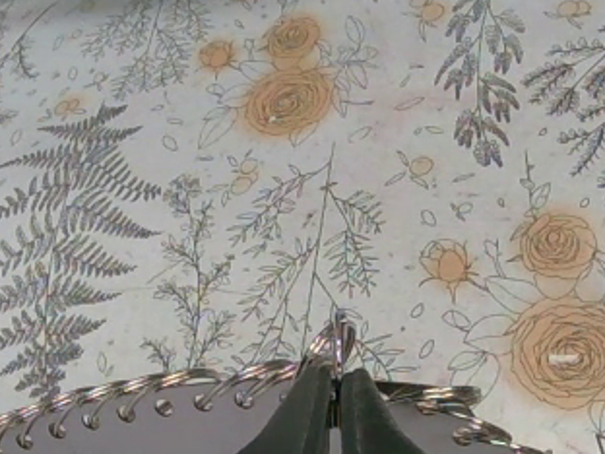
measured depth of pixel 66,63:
0.413 m.
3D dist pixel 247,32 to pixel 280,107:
0.060 m.
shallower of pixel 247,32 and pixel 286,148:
Pixel 286,148.
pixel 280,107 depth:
0.342 m.
